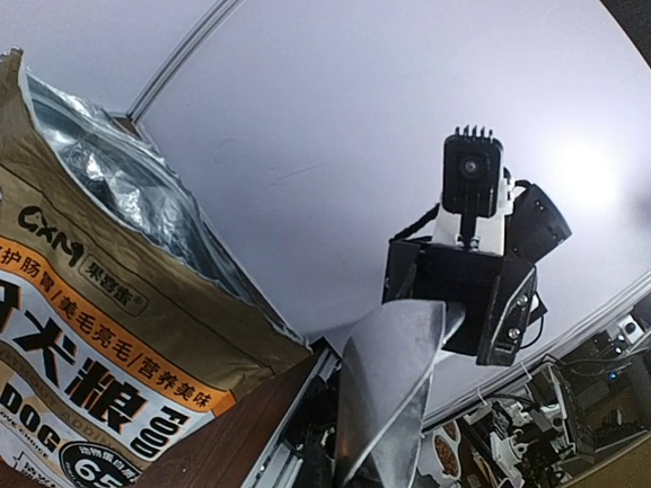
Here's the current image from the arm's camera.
Q1. Guess how far the spot at (51, 273) is from the lens. In cm, please. Reply in plain English.
A1. The spot at (51, 273) lies at roughly 15.7 centimetres from the camera.

Q2. What's the as-the-crow-flies distance from the spot at (67, 342) to the spot at (393, 2) (cm)? Reply in plain English.
A2. The distance from the spot at (67, 342) to the spot at (393, 2) is 76.6 centimetres.

Q3. What's the distance from my viewpoint to the spot at (458, 178) (cm)? Reply in plain English.
A3. In this image, the depth of the spot at (458, 178) is roughly 22.1 centimetres.

Q4. When you look at this photo, can you tell me which of the two, the spot at (67, 342) or the spot at (339, 345), is positioned farther away from the camera that took it? Reply in plain English.
A4. Between the spot at (339, 345) and the spot at (67, 342), the one that lies farther from the camera is the spot at (339, 345).

Q5. Relative to the camera, is the spot at (235, 222) farther off than the spot at (393, 2)? Answer yes or no.
A5. yes

Q6. Measure the spot at (235, 222) to the spot at (458, 178), straight line. In cm, please. Reply in plain English.
A6. The distance from the spot at (235, 222) to the spot at (458, 178) is 66.7 centimetres.

